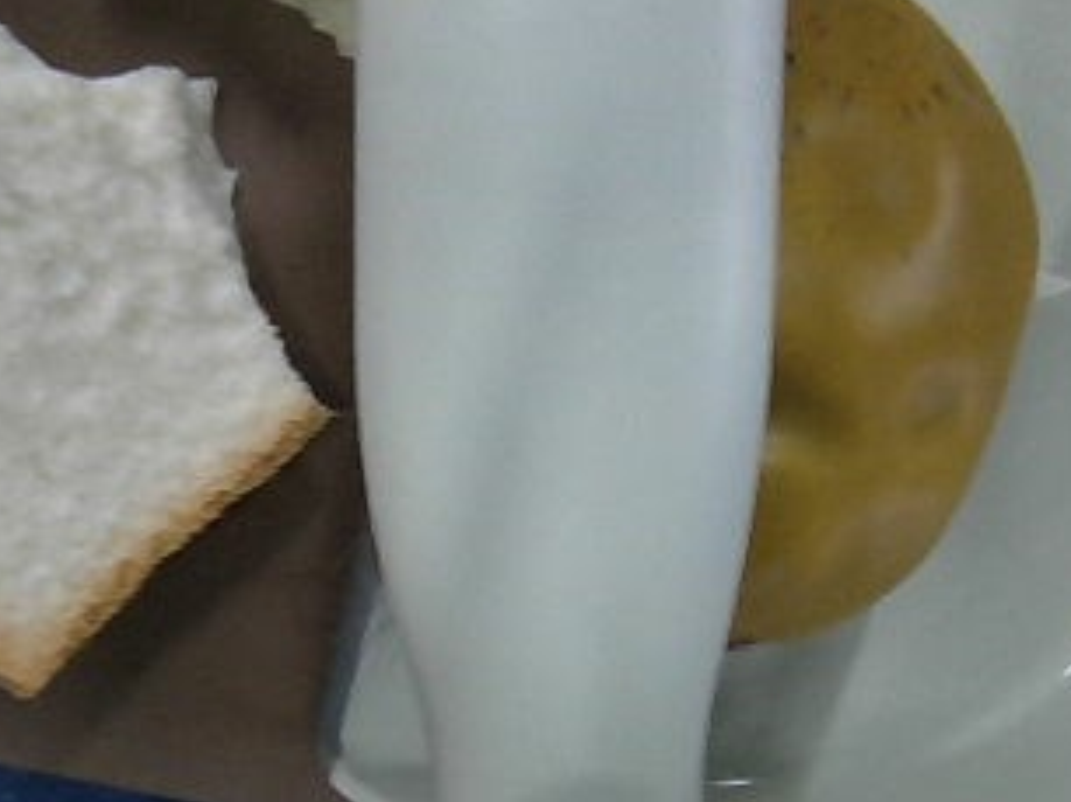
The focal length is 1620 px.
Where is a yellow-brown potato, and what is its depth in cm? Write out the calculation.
Position in the image: (911, 215)
Endpoints: (871, 604), (922, 11)
Size in the image = sqrt((922 - 871)^2 + (604 - 11)^2) = 595 px
Real size: about 8.0 cm
Distance from the camera = focal length * real size / size in the image = 1620 * 8.0 / 595 = 21.8 cm
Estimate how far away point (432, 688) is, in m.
0.15
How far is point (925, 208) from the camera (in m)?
0.21
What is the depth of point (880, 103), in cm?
20.4
